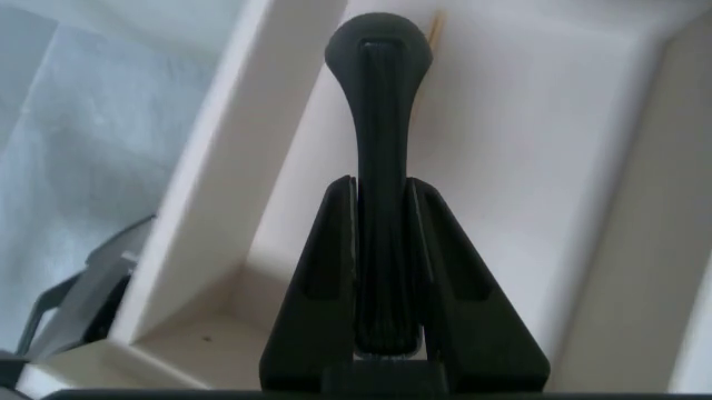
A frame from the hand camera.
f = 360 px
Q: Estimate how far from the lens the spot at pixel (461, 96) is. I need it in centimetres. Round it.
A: The depth is 40 cm.
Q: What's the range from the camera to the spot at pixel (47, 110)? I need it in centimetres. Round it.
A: Close to 99 cm.
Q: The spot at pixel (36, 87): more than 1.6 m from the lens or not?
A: No.
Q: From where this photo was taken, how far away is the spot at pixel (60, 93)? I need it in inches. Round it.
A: 39 in or so.
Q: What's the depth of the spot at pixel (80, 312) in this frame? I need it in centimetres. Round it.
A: About 59 cm from the camera.
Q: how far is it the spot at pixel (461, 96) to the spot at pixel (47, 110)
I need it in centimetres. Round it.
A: 114 cm or so.
